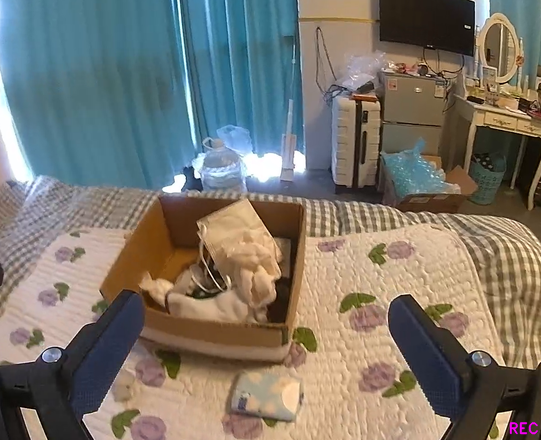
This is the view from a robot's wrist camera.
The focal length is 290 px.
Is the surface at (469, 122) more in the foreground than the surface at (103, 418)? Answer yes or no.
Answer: no
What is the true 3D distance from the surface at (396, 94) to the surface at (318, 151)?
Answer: Estimated: 81 centimetres.
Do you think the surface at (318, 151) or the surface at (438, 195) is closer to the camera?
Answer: The surface at (438, 195) is in front.
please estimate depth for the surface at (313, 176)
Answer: Estimated at 216 centimetres.
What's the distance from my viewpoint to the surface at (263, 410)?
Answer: It's about 27 centimetres away.
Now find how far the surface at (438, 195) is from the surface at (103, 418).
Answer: I'd say 150 centimetres.
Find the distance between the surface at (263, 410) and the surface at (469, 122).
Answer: Somewhere around 193 centimetres.
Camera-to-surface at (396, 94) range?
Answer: The camera is 150 centimetres from the surface at (396, 94).
